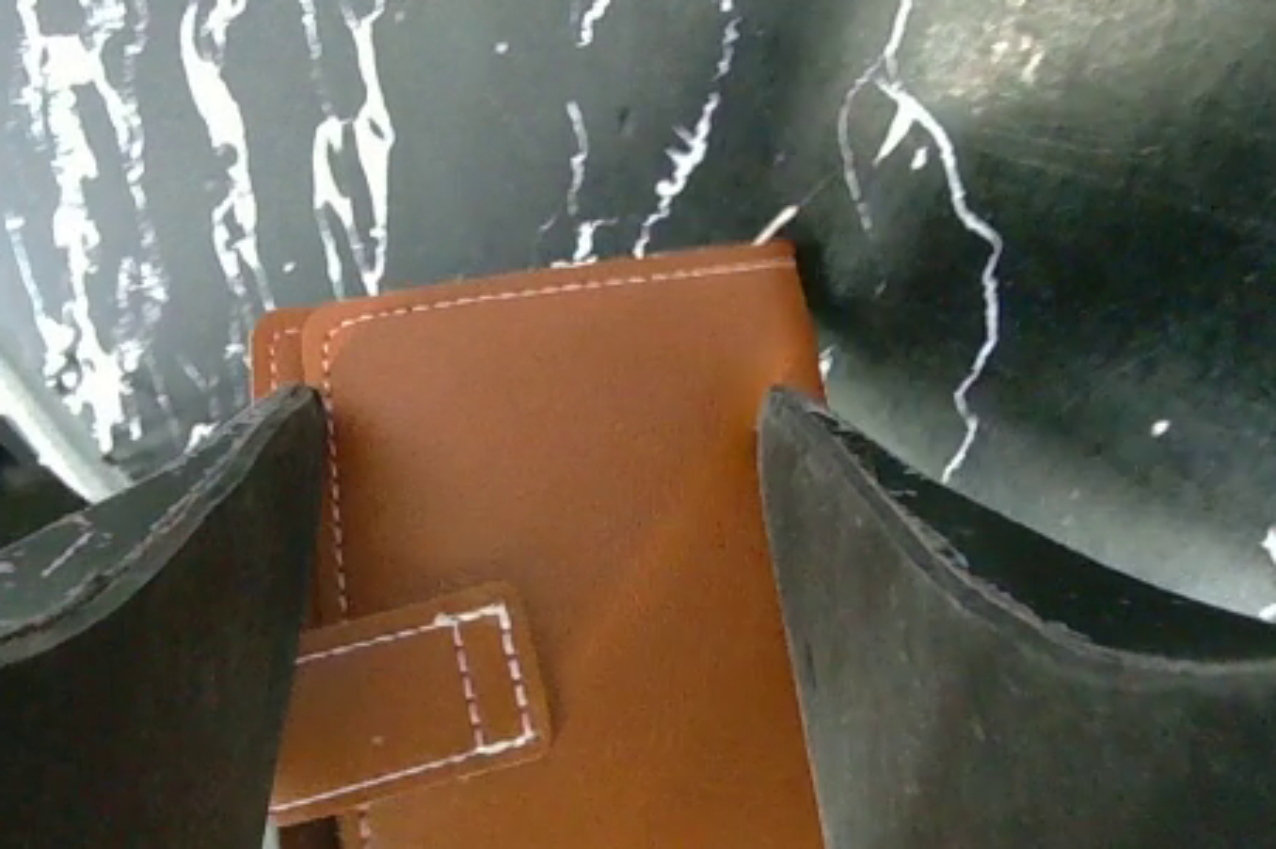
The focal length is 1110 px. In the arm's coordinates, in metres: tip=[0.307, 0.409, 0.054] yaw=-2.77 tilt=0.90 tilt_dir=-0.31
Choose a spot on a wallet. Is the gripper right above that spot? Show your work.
Wallet: at (543, 734)
Spot straight below the gripper: (545, 418)
Gap right in the image ≈ 0.018 m
Gap up in the image ≈ -0.030 m
Image right, in the arm's axes = (cos(yaw), sin(yaw)) = (cos(-2.77), sin(-2.77)) = (-0.932, -0.363)
Image up, in the arm's axes = (-sin(yaw), cos(yaw)) = (0.363, -0.932)
Move = gap right × image right + gap up × image up = 0.018 × (-0.932, -0.363) + (-0.030) × (0.363, -0.932) = (-0.028, 0.021) m
Goal = tip + move = (0.307, 0.409) + (-0.028, 0.021) = (0.279, 0.430) m
Distance to move = √((-0.028)² + 0.021²) = 0.035 m
Lined up (within 0.02 m)? 0.035 ≥ 0.02, so no
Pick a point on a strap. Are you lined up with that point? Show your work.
Strap: at (413, 698)
Spot straight below the gripper: (545, 418)
Gap right in the image ≈ 0.006 m, ignoring height (the point only appears left of the landing spot because of the viewpoint)
Gap up in the image ≈ -0.025 m
Image right, in the arm's axes = (cos(yaw), sin(yaw)) = (cos(-2.77), sin(-2.77)) = (-0.932, -0.363)
Image up, in the arm's axes = (-sin(yaw), cos(yaw)) = (0.363, -0.932)
Move = gap right × image right + gap up × image up = 0.006 × (-0.932, -0.363) + (-0.025) × (0.363, -0.932) = (-0.015, 0.021) m
Goal = tip + move = (0.307, 0.409) + (-0.015, 0.021) = (0.292, 0.430) m
Distance to move = √((-0.015)² + 0.021²) = 0.026 m
Lined up (within 0.02 m)? 0.026 ≥ 0.02, so no
